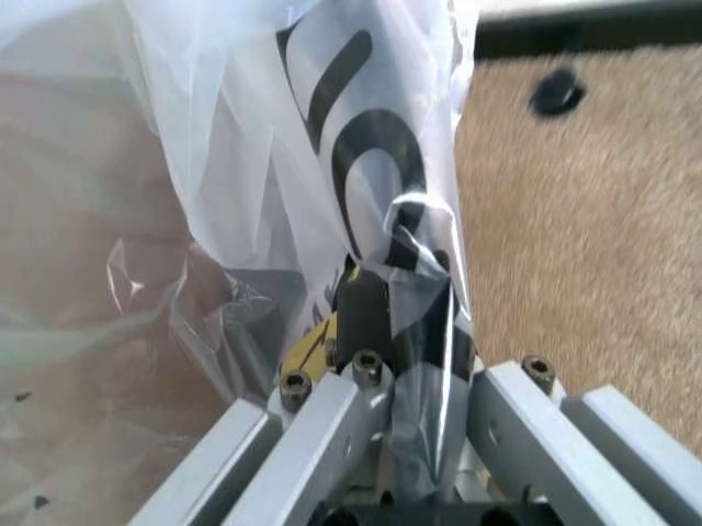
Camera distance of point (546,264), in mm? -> ~376 millimetres
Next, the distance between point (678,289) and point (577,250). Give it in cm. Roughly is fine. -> ~9 centimetres
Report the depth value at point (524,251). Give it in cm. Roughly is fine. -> ~39 centimetres
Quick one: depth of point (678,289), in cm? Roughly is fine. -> ~33 centimetres
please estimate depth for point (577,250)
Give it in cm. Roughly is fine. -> ~37 centimetres
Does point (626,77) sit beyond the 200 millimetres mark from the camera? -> Yes
